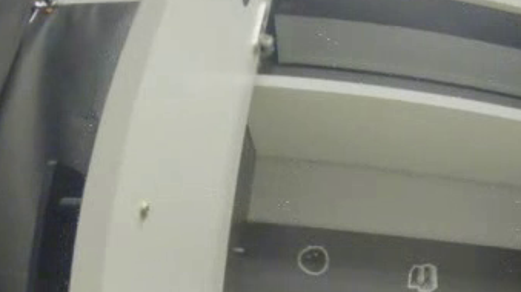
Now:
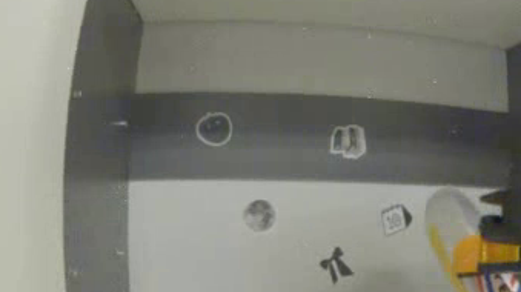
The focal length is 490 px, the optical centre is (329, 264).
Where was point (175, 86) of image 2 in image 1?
[282, 218]
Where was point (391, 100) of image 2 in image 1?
[461, 243]
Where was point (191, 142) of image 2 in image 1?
[293, 269]
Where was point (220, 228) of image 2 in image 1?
out of view
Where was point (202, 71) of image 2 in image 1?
[307, 209]
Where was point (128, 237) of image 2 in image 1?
out of view
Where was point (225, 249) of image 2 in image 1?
out of view
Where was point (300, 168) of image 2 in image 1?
out of view
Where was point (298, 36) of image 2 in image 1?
[388, 183]
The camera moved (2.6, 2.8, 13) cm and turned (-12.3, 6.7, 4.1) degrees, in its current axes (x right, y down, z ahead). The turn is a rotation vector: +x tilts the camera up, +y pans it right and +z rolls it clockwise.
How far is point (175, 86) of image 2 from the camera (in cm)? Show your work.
Same point in image 1: (282, 218)
Lens distortion: too large to triangulate
Estimated depth ≈ 51.4 cm
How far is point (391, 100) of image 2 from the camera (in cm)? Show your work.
Same point in image 1: (461, 243)
Lens distortion: too large to triangulate
Estimated depth ≈ 55.8 cm
